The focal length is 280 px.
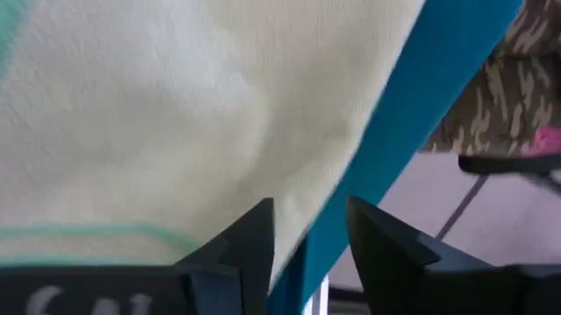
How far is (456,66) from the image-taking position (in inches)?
5.73

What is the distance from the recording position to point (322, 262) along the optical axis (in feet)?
0.64

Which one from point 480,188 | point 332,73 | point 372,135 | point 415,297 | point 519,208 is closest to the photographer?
point 415,297

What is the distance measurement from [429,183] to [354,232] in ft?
5.28

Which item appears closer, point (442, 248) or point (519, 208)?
point (442, 248)

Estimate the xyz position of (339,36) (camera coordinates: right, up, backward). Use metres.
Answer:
(0.027, 0.060, -0.135)

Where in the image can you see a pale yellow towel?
[175, 114]

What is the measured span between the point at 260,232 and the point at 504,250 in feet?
8.15

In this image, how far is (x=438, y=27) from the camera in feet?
0.48

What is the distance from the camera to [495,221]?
178.6 cm

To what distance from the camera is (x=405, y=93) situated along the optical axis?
0.16m

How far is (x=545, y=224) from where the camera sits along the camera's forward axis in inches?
76.23

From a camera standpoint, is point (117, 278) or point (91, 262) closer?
point (117, 278)

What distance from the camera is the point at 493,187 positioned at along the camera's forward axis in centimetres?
165.2

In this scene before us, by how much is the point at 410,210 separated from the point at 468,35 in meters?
1.57

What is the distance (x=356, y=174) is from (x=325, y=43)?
81 millimetres

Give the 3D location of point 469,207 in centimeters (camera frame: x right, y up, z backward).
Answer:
(110.3, -28.1, -166.7)

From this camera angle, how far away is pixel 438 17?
0.14 meters
